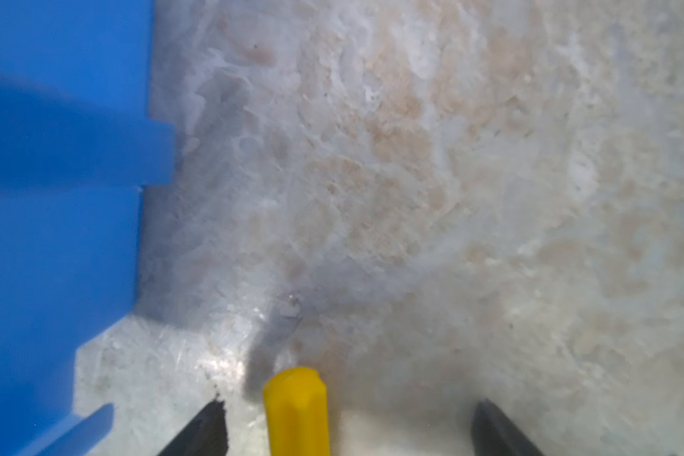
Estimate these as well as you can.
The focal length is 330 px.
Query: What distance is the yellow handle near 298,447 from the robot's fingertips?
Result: The gap is 1.5 centimetres.
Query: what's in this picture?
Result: A mottled grey and tan surface with part of a blue plastic object on the left, a yellow rod-like piece at the bottom, and dark gripper tips at the bottom edge.
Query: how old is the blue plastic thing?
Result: Can't tell its age from a photo.
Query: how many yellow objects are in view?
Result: There's one yellow object.
